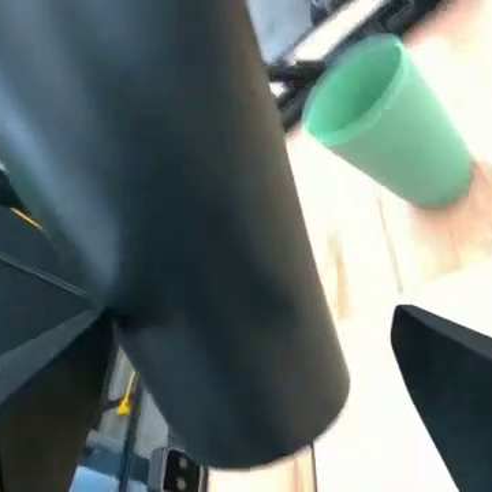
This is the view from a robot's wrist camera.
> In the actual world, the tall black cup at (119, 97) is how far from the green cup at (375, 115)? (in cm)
24
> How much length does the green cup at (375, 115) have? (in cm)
14
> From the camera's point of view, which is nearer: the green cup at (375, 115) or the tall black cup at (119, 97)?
tall black cup
